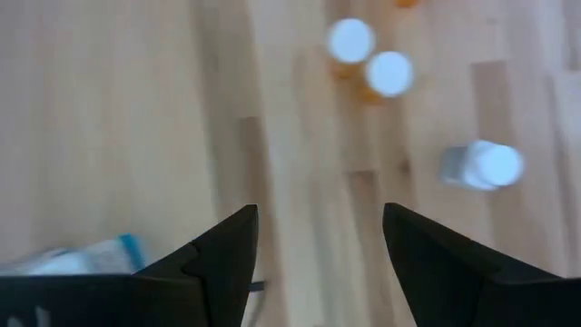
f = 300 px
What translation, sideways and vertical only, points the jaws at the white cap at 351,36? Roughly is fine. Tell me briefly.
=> 0.05 m right and 0.08 m up, roughly.
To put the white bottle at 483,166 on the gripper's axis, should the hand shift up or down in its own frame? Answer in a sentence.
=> The gripper should go down.
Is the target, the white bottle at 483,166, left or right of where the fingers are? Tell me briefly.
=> Right for the white bottle at 483,166.
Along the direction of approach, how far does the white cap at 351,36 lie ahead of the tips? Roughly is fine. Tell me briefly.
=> Still 0.23 m.
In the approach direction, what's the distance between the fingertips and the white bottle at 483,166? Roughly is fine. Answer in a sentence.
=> I'd say 0.17 m.
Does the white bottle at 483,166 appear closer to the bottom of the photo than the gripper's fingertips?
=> No.
